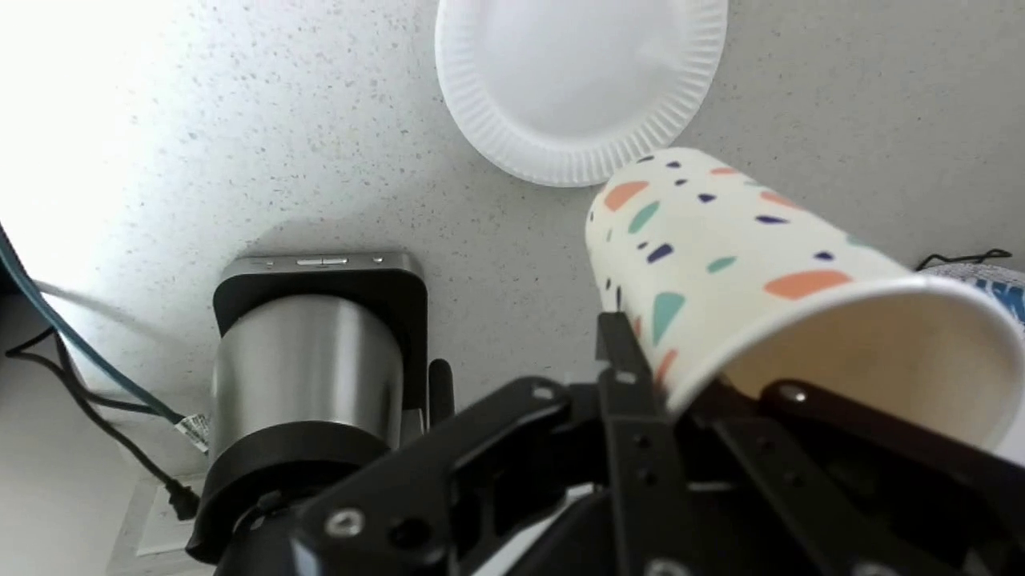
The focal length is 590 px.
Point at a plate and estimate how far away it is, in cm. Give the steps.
Pixel: (574, 77)
Endpoints: (443, 93), (706, 93)
Span in pixels = 706 - 443 = 263 px
Physical span ~ 21.4 cm
Depth = focal length * physical span / span in pixels = 590 * 21.4 / 263 = 48.0 cm
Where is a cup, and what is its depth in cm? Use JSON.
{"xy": [763, 301], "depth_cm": 12.0}
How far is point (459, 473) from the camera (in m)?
0.096
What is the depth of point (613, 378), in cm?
12.7
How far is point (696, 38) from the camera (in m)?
0.466
